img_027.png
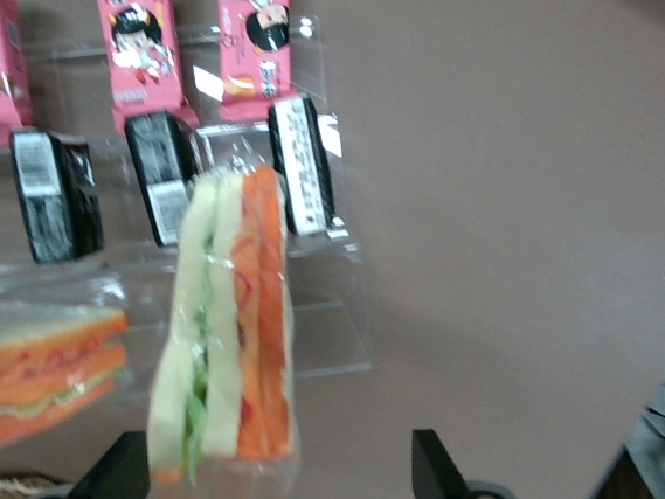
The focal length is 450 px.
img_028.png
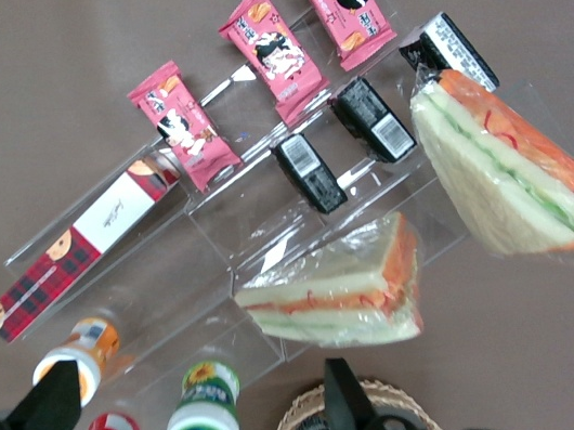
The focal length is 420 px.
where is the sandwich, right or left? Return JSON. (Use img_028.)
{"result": "right"}
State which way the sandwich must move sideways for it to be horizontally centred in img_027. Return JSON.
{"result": "right"}
